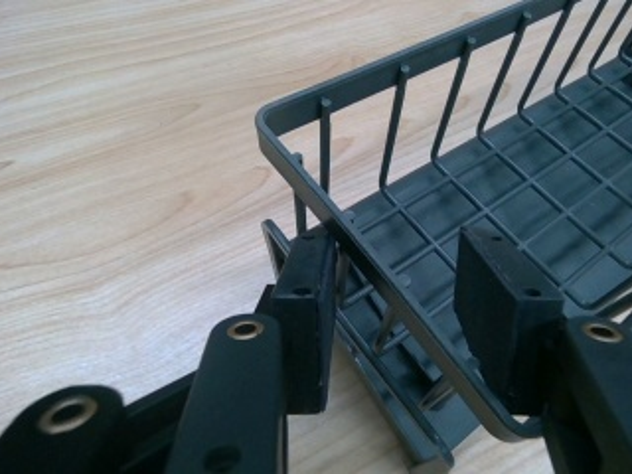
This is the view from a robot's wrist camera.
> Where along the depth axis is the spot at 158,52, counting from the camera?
Roughly 283mm from the viewpoint.
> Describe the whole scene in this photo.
A black two-fingered gripper is positioned around the edge of a dark wire rack. The rack has a flat rim, upright wires and a mesh bottom, and it rests on a pale surface with a wood-grain pattern.
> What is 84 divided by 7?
84 divided by 7 is 12.
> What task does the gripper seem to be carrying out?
Gripping a wire rack's rim
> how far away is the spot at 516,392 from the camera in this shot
75mm.
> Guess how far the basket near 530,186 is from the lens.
191mm.
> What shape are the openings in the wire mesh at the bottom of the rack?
The openings are four-sided, forming a grid.
